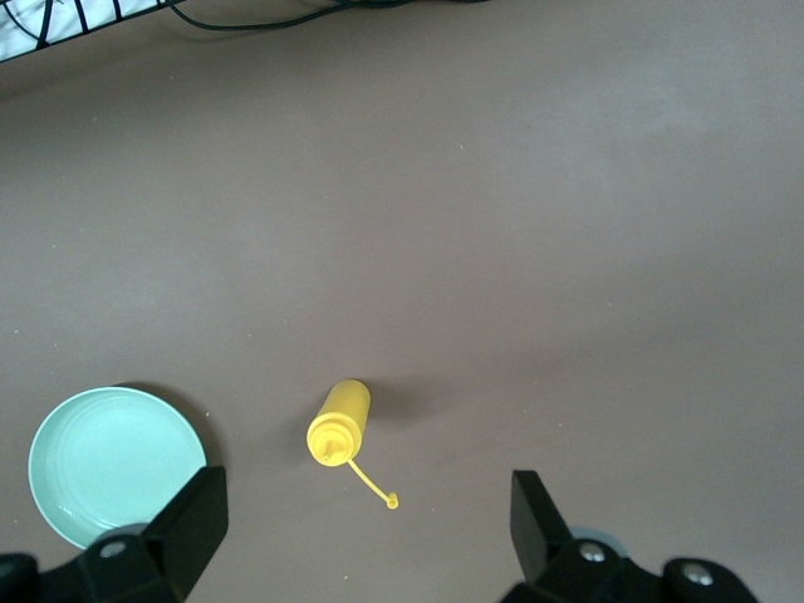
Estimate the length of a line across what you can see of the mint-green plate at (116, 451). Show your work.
Physical size ≈ 19.1 cm
Opposite edges: (47, 520), (165, 402)
Apparent size = sqrt((165 - 47)^2 + (520 - 402)^2) = 167 px
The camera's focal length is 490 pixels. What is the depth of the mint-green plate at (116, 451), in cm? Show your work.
Distance = focal length * physical size / apparent size = 490 * 19.1 / 167 = 56.0 cm
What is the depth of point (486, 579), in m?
0.580
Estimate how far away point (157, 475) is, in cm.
55.8
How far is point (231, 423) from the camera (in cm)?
56.1
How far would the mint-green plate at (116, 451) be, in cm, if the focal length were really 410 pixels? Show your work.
Distance = focal length * physical size / apparent size = 410 * 19.1 / 167 = 46.9 cm
